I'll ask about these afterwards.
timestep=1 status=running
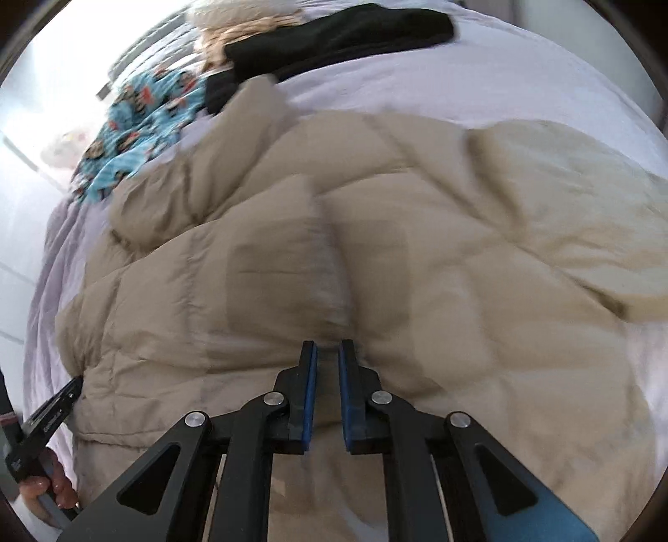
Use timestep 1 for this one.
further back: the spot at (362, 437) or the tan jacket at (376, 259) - the tan jacket at (376, 259)
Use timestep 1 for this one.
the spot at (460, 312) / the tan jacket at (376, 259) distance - 1.8 inches
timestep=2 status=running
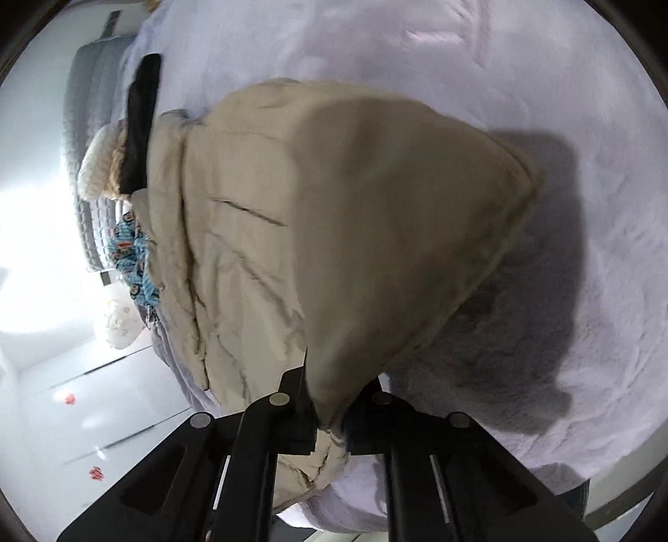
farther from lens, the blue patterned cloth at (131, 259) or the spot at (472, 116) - the blue patterned cloth at (131, 259)
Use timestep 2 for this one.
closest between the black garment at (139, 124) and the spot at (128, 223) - the black garment at (139, 124)
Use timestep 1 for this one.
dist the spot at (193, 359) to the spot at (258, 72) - 15.7 inches
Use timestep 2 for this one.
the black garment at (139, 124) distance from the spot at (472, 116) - 28.5 inches
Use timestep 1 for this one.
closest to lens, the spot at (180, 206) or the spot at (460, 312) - the spot at (460, 312)
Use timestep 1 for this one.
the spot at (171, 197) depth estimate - 6.3 inches
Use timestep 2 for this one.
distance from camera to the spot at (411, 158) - 2.6 inches
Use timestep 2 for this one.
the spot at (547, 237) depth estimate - 2.4 inches
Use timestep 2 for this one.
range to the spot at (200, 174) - 7.9 inches
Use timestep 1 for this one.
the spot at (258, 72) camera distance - 11.0 inches
